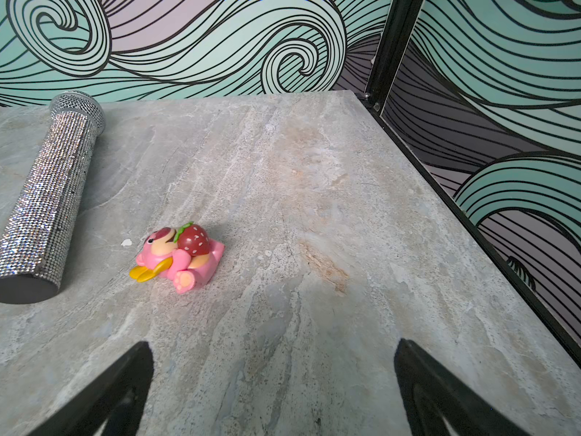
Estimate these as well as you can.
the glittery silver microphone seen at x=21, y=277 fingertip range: 176 mm
